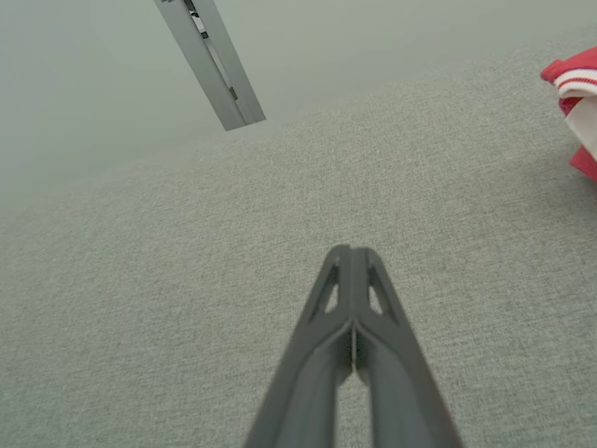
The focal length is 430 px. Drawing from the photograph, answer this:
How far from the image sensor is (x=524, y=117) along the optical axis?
27.0cm

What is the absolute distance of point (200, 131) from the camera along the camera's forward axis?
0.770m

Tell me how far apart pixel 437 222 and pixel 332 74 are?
53.1 centimetres

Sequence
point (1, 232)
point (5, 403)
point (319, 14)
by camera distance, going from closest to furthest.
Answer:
point (5, 403) → point (1, 232) → point (319, 14)

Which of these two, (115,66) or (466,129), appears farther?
(115,66)

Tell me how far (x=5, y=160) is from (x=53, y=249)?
0.597 meters

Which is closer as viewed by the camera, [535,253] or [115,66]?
[535,253]

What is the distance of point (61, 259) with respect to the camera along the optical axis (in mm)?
340

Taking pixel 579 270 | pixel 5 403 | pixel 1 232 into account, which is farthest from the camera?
pixel 1 232

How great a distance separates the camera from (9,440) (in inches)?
8.84

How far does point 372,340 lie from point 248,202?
0.236 m

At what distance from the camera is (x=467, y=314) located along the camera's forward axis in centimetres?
17.9

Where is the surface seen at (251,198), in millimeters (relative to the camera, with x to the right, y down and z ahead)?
(-33, -19, 306)

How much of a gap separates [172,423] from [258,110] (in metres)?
0.618

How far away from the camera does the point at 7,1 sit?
25.73 inches

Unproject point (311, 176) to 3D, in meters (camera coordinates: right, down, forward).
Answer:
(0.009, -0.034, 0.301)

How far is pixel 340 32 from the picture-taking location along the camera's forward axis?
653 millimetres

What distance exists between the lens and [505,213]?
212 mm

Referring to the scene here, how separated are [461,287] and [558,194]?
77mm

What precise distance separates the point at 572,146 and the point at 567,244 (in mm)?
81

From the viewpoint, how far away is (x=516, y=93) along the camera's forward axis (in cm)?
29.8

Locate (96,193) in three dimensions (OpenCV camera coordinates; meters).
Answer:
(-0.193, -0.029, 0.426)

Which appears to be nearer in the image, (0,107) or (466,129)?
(466,129)
